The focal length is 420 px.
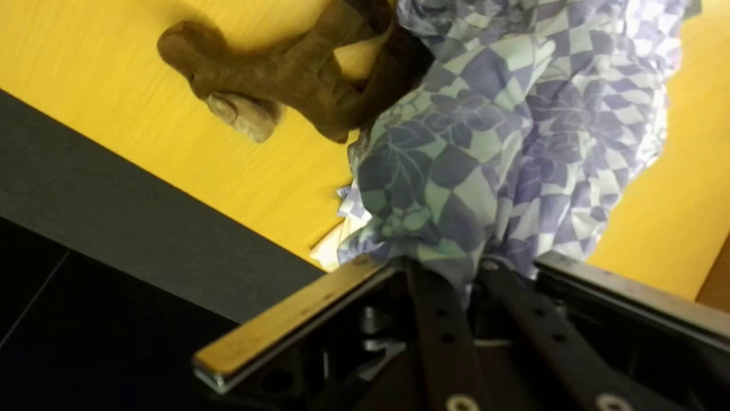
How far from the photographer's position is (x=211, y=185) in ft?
1.575

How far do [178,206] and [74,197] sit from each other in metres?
0.378

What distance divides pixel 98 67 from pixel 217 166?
14.1cm

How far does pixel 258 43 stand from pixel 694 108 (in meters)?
0.413

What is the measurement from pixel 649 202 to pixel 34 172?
6.019 ft

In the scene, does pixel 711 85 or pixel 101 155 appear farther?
pixel 101 155

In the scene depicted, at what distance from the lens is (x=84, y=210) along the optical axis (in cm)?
161.5

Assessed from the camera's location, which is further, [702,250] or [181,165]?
[702,250]

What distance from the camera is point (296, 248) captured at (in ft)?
1.789

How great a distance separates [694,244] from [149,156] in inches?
25.92

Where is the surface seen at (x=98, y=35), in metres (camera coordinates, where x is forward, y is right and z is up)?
(0.368, -0.234, 0.151)

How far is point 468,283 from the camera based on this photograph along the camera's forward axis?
12.2 cm

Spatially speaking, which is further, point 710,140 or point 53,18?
point 710,140

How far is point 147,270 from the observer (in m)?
1.833

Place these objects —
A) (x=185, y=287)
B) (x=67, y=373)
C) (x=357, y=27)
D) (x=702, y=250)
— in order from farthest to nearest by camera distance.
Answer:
(x=185, y=287) > (x=67, y=373) > (x=702, y=250) > (x=357, y=27)

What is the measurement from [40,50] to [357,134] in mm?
296

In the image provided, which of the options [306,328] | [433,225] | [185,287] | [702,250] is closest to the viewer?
[306,328]

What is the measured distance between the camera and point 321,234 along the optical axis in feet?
1.732

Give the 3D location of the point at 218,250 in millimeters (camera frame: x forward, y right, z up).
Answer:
(1771, -620, -189)

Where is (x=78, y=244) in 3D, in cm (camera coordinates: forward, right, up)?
(173.9, -119.1, -15.9)

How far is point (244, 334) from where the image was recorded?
95 millimetres

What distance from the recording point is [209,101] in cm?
34.9

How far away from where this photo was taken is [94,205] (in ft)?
5.242
